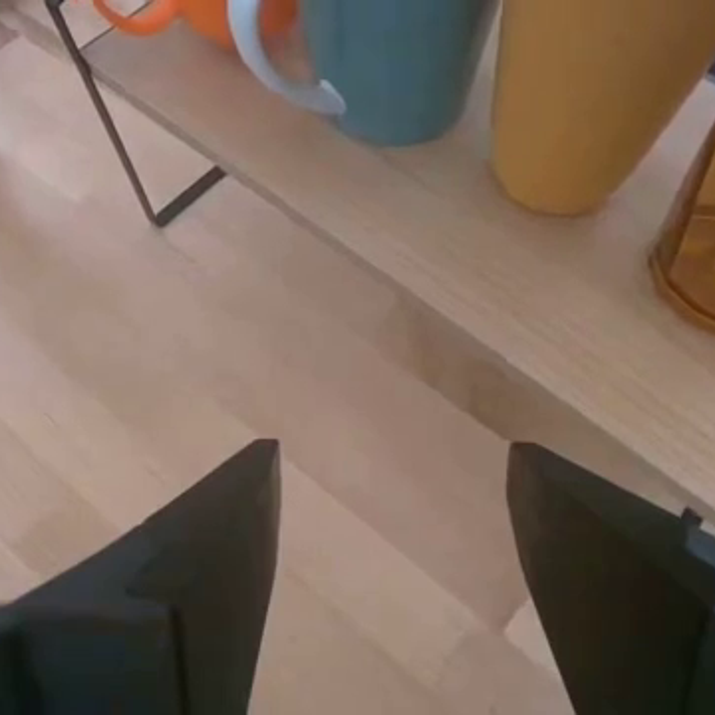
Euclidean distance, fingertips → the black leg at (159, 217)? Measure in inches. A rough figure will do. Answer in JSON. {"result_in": 16}
